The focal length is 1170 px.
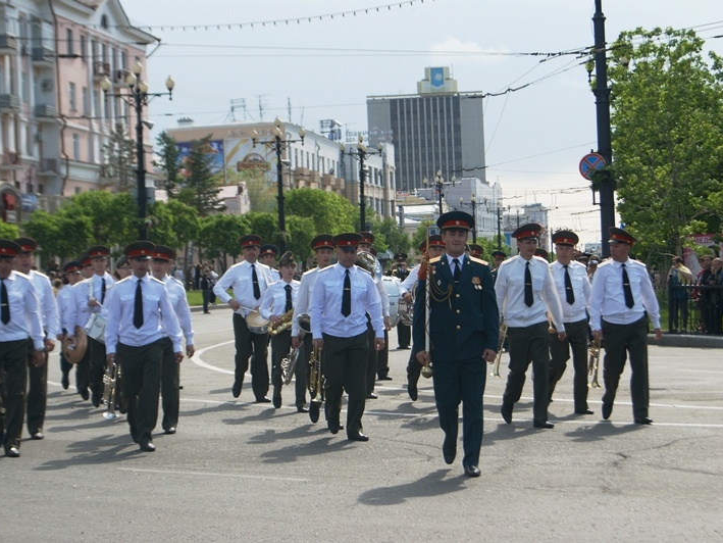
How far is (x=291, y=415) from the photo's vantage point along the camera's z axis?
1377 cm

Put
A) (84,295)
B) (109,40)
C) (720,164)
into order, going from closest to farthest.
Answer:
(84,295) < (720,164) < (109,40)

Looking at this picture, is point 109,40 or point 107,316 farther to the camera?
point 109,40

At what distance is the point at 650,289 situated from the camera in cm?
1257

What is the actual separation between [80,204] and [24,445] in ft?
145

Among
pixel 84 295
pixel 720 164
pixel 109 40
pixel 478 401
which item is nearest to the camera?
pixel 478 401

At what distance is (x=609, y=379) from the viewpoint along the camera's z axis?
1240 centimetres

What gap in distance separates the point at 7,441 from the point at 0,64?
176 feet

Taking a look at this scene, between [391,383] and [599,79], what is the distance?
33.3ft

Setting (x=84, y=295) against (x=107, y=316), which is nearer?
(x=107, y=316)

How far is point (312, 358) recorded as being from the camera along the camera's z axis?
515 inches

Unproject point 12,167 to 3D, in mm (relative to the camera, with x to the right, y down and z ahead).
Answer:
(-18123, -5378, 60838)

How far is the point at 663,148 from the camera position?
42.5 m

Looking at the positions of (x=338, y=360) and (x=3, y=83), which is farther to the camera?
(x=3, y=83)

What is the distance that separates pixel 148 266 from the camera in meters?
11.7

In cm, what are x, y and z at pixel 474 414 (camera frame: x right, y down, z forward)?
(90, 114, 931)

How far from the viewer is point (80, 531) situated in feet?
24.6

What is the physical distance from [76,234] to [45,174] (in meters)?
13.6

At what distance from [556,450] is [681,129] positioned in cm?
3346

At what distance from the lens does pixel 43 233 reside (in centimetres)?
5185

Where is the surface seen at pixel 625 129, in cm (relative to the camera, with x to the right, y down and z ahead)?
(965, -520, 4301)

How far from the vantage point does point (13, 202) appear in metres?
57.5

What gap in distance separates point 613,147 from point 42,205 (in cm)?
3239
